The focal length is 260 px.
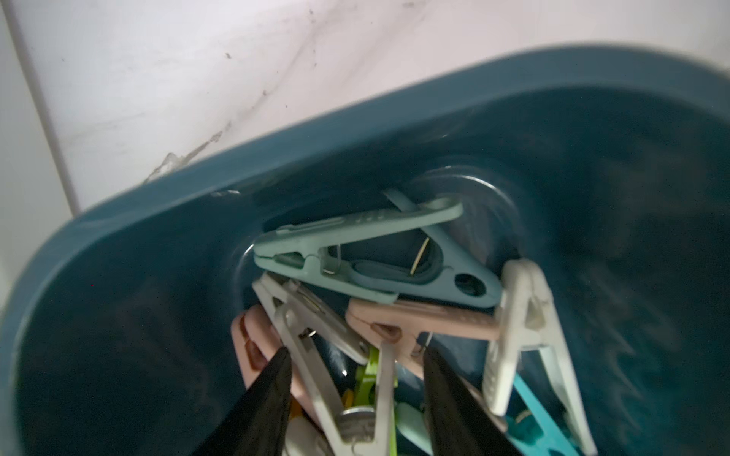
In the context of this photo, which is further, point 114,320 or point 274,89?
point 274,89

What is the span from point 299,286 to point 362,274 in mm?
28

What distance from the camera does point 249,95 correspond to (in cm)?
10.4

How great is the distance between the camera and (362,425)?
0.095 m

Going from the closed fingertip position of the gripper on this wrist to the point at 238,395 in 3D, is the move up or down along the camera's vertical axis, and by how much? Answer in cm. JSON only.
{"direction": "down", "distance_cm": 1.9}

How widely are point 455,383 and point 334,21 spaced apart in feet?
0.405

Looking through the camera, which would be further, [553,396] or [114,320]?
[553,396]

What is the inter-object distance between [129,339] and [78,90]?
0.340 feet

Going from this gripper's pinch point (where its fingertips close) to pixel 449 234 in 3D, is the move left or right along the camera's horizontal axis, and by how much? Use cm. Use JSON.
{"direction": "right", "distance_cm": 3.5}

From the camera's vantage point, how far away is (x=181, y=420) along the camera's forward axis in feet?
0.285

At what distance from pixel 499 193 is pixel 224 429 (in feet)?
0.350

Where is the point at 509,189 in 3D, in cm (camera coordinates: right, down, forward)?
(5.5, -1.0, 9.1)

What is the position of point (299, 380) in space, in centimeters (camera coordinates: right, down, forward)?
(-2.2, 5.8, 9.8)

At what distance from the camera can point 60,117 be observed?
0.108m

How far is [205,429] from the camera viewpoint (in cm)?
9.4

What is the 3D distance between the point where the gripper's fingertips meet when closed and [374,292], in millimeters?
25

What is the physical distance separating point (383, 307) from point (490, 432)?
0.152 feet

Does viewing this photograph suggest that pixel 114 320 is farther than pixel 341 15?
No

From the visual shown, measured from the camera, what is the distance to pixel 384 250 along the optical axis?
100mm

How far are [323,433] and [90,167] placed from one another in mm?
144

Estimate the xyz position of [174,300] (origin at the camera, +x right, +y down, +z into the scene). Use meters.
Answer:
(-0.059, 0.025, 0.083)

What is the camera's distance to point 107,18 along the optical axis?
102 mm

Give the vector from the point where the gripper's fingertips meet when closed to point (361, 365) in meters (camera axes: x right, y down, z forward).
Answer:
(0.001, 0.005, 0.009)

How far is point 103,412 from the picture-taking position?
0.067 m

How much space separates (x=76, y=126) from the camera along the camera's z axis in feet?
0.356
